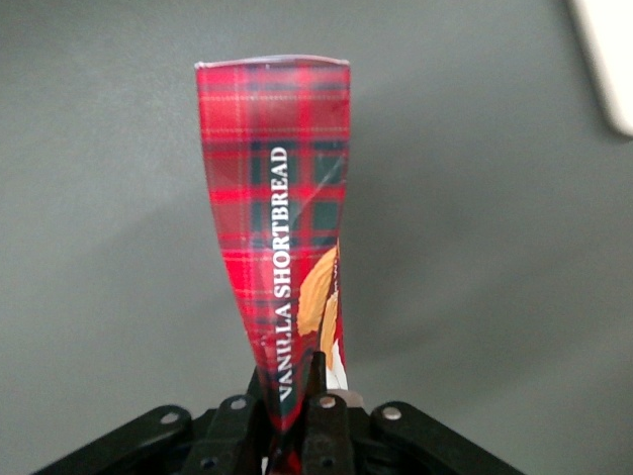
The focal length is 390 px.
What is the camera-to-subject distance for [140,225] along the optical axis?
11.87 inches

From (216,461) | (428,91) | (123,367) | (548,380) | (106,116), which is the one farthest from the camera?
(548,380)

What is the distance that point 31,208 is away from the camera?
289 mm

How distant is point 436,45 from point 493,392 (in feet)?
1.033

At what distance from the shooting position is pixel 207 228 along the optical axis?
0.308 meters

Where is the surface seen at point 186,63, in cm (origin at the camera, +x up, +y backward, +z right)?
(12.4, -27.8, -9.2)

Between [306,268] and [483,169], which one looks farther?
[483,169]

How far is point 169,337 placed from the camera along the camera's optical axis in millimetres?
325

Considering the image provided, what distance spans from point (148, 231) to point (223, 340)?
109 mm

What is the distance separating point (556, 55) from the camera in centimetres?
30.6

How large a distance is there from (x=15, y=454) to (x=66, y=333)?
0.403ft

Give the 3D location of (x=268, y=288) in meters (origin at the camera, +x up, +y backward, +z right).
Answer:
(-0.014, -0.104, -0.013)

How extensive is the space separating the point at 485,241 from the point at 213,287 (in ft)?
0.765

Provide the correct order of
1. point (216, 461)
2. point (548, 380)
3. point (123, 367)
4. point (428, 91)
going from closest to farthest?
point (216, 461) < point (428, 91) < point (123, 367) < point (548, 380)

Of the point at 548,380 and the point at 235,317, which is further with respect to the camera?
the point at 548,380

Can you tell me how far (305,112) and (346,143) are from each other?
0.012 m

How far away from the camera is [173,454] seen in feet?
0.340

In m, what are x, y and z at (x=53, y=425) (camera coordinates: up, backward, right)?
(-0.161, -0.332, -0.225)

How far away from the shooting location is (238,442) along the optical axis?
0.091 metres

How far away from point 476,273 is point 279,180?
0.291 metres

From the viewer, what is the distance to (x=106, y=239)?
301 mm

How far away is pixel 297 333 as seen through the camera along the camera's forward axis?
10.9 cm

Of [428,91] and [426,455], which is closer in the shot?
[426,455]
